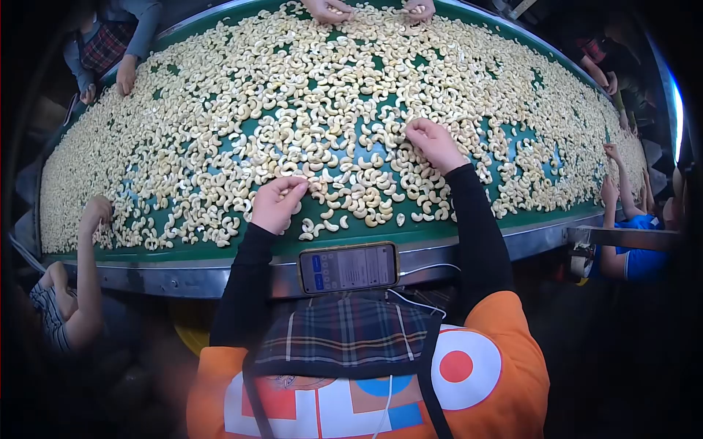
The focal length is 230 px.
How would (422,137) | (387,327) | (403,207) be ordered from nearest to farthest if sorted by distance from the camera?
(387,327) < (422,137) < (403,207)

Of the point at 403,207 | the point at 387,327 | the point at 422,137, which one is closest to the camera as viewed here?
the point at 387,327

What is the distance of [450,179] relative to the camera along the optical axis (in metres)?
0.353

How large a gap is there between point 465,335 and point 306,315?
0.575ft

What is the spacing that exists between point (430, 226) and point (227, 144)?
0.422m

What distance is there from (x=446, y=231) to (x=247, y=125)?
1.440ft

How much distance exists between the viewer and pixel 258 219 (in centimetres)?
30.4

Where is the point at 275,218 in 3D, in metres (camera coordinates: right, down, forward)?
(-0.116, -0.007, 0.309)

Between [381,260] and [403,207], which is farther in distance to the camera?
[403,207]

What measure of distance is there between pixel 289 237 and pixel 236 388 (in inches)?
10.56

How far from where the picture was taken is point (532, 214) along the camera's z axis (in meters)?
0.437

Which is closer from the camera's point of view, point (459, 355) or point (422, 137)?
point (459, 355)

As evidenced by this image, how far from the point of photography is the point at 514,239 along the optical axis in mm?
398

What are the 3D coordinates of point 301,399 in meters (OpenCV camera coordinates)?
(-0.050, 0.159, 0.153)

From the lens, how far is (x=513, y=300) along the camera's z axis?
0.255 m

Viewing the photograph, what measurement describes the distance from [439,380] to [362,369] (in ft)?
0.246

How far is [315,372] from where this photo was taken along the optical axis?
175 mm

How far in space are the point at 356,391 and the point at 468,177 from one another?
340 millimetres

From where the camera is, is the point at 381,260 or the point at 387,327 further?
the point at 381,260

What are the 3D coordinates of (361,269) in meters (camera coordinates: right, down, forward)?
(0.007, 0.074, 0.357)

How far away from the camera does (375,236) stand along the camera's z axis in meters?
0.399

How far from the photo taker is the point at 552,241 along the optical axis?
436mm

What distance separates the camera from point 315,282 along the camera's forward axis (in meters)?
0.351
